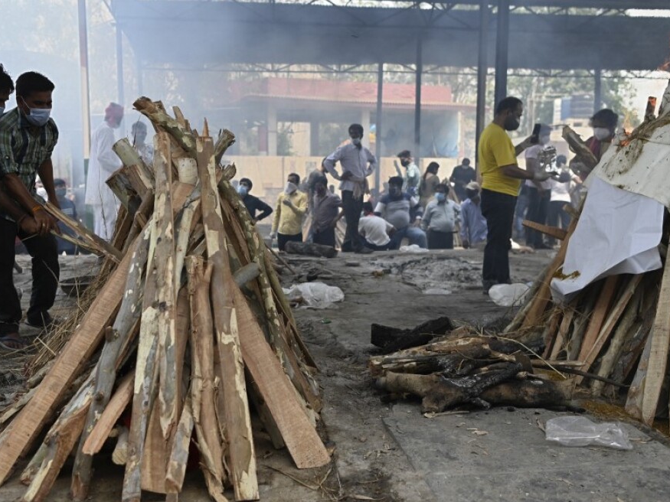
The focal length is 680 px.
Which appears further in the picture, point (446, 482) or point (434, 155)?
point (434, 155)

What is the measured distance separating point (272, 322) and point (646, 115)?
3029 mm

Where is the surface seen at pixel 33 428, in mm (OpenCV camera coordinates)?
(-1341, 792, 3053)

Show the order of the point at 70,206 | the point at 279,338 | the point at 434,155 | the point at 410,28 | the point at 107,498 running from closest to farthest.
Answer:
1. the point at 107,498
2. the point at 279,338
3. the point at 70,206
4. the point at 410,28
5. the point at 434,155

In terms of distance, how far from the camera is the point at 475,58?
75.3ft

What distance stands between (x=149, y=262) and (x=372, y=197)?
21.1m

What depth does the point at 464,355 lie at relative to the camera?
425 centimetres

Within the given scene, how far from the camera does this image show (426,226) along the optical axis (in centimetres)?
1362

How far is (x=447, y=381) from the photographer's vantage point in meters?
4.00

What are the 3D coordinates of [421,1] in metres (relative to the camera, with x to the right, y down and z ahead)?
(2.30, -6.63, 18.19)

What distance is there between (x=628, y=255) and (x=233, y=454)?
272 centimetres

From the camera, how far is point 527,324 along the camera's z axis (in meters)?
5.16

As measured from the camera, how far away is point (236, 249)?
161 inches

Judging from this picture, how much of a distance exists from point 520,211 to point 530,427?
468 inches

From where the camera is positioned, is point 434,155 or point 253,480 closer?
point 253,480

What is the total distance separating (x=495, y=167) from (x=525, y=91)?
46798 millimetres

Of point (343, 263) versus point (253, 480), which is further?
point (343, 263)

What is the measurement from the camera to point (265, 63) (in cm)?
2170

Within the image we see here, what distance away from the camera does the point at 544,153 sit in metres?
8.06

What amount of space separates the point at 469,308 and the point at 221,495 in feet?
14.8

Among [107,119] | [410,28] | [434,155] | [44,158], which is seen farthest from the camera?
[434,155]

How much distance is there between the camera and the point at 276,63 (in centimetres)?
2218

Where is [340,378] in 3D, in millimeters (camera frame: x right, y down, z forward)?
(37, 871, 4680)
